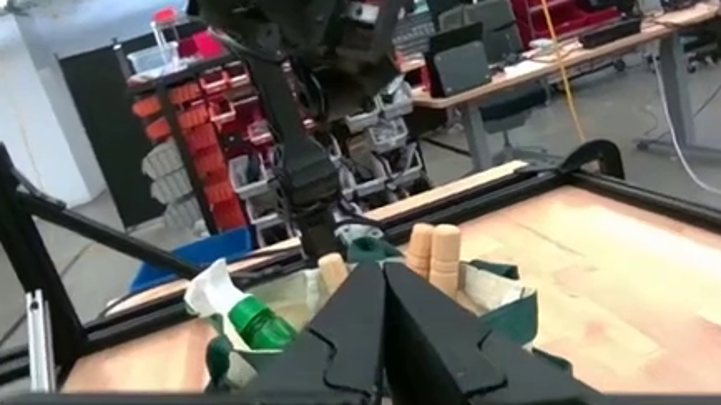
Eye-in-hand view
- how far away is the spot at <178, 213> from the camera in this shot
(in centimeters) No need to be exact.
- 287 cm
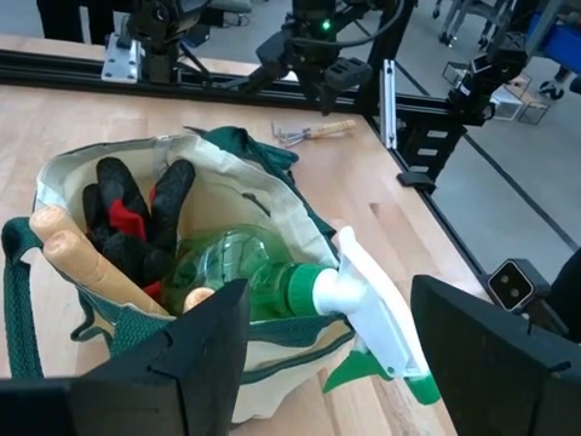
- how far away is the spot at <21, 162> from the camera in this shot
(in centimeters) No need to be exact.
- 44 cm
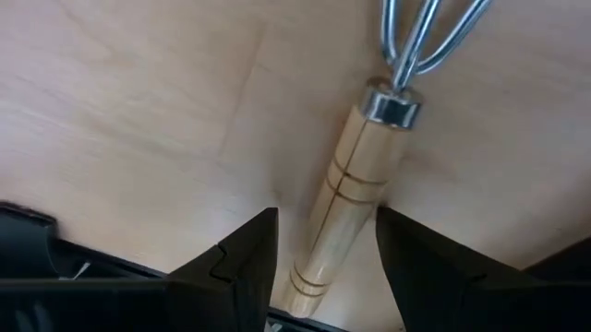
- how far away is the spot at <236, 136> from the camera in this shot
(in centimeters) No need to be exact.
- 9 cm
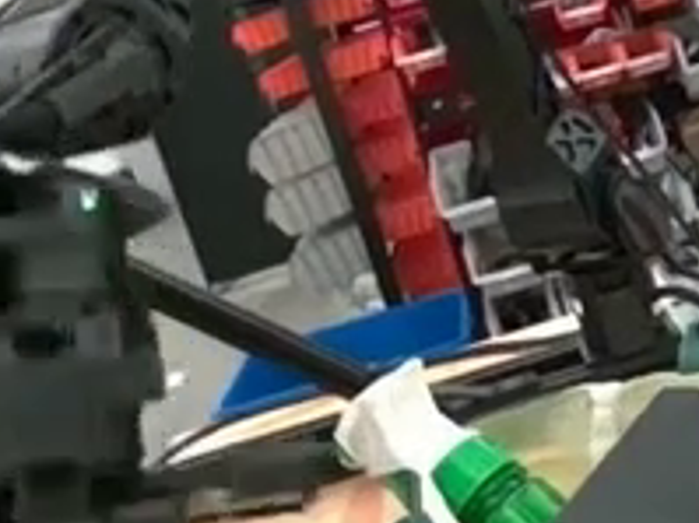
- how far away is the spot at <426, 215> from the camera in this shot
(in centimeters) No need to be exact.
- 285 cm
